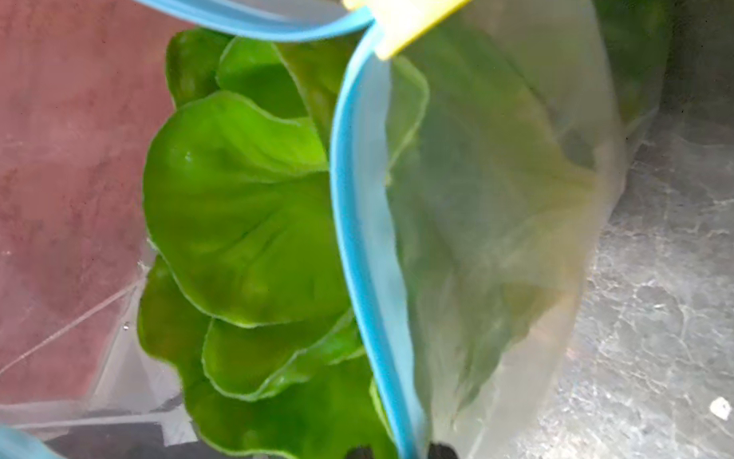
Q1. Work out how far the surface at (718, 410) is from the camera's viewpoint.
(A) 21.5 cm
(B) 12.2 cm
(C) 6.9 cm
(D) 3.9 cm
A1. (A) 21.5 cm

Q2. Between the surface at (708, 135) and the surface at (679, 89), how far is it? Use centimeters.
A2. 2.4 cm

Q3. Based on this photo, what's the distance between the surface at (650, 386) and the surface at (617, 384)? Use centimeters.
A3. 1.4 cm

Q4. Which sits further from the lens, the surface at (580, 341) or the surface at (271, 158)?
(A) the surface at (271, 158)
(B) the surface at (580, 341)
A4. (B) the surface at (580, 341)

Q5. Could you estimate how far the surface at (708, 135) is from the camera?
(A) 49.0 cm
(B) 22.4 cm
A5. (B) 22.4 cm

